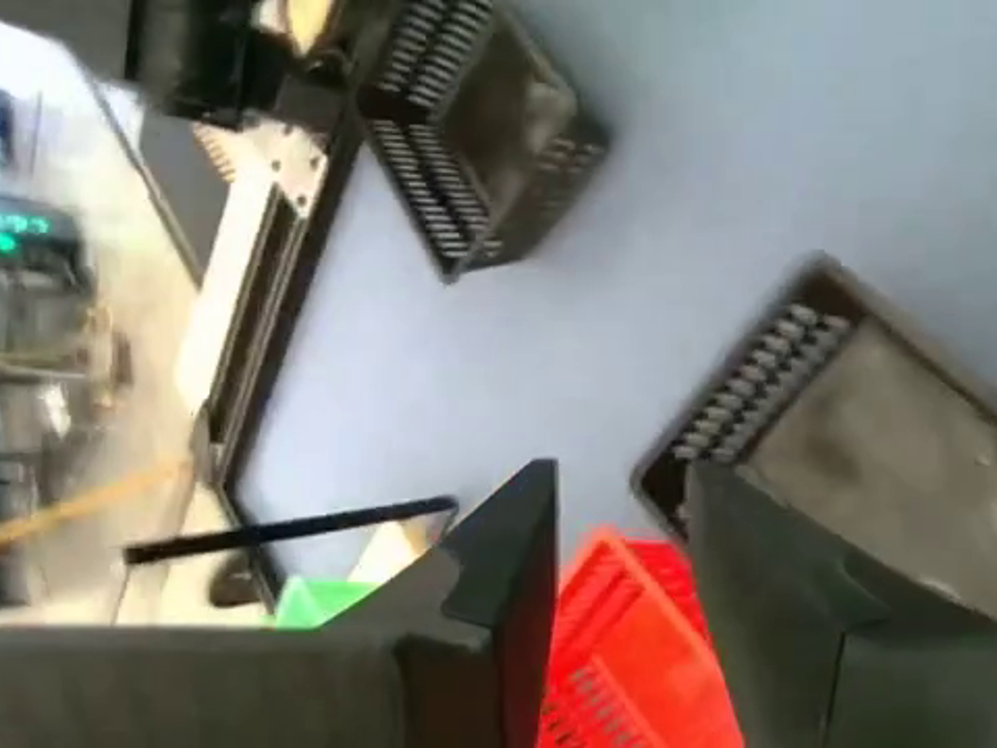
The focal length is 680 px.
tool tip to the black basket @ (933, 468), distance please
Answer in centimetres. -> 17.4 centimetres
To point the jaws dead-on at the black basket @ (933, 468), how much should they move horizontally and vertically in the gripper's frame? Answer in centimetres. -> right by 11.9 centimetres, down by 5.4 centimetres
